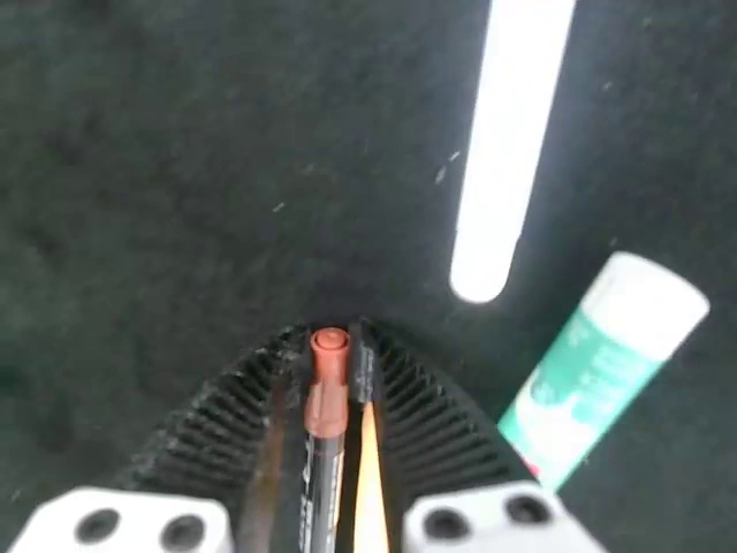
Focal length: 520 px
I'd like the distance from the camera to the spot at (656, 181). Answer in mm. In this image, the depth of the spot at (656, 181) is roughly 108 millimeters.
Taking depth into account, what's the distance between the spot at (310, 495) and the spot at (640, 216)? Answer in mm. The straight-line distance between the spot at (310, 495) and the spot at (640, 216) is 102 millimeters.
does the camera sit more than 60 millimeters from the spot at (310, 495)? yes
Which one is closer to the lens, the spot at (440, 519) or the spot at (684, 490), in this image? Comparing the spot at (440, 519) with the spot at (684, 490), the nearer to the camera is the spot at (440, 519).
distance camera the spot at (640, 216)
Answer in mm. The camera sees the spot at (640, 216) at a depth of 111 millimeters.
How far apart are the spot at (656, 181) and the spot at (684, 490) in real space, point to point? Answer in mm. The segment joining the spot at (656, 181) and the spot at (684, 490) has a length of 96 millimeters.
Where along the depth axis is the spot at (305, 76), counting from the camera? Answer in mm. The depth at the spot at (305, 76) is 100 millimeters.
